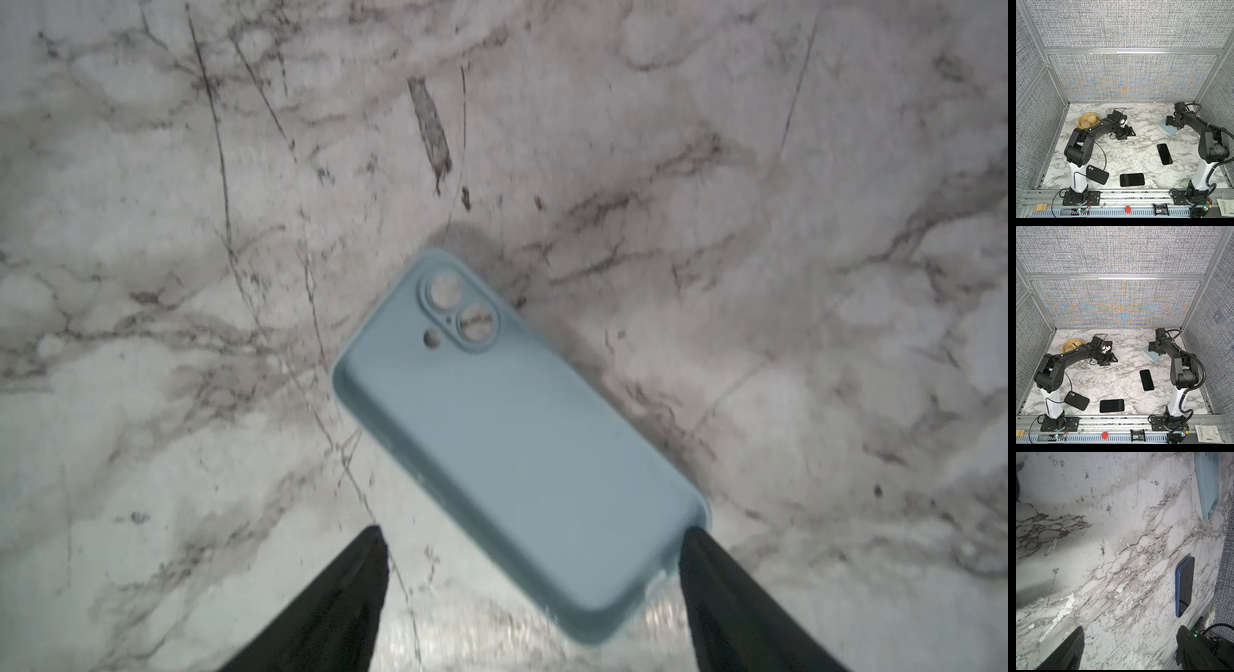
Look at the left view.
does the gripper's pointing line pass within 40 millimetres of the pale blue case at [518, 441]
yes
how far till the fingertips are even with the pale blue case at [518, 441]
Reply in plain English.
60 millimetres from the fingertips.
